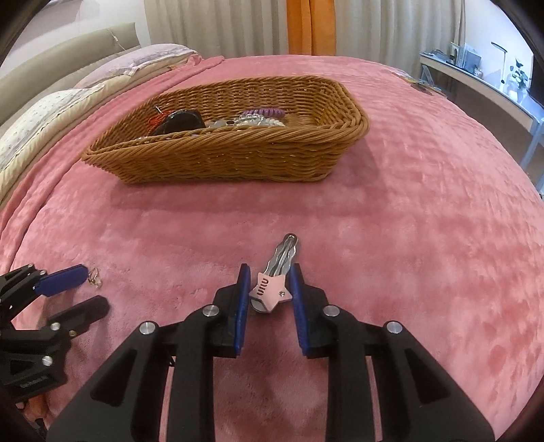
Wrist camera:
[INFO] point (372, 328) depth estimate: 3 inches.
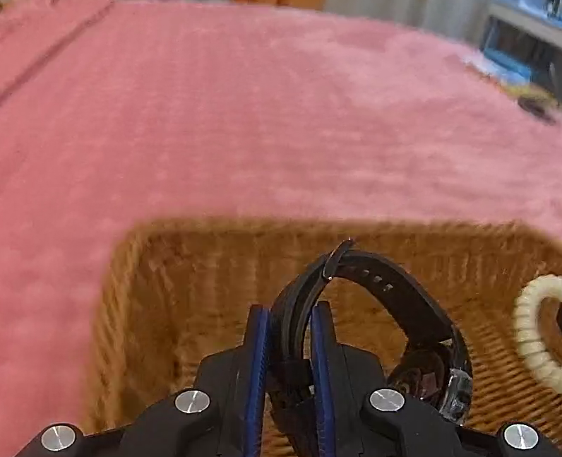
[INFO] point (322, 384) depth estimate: 3 inches.
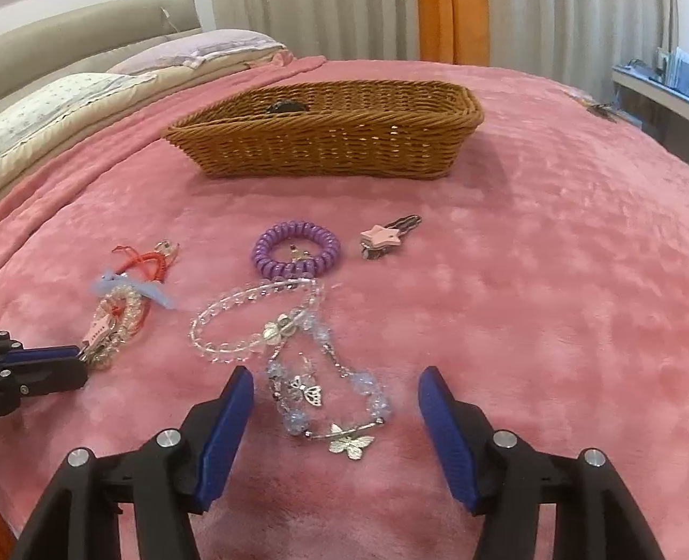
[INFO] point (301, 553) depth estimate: 3 inches.
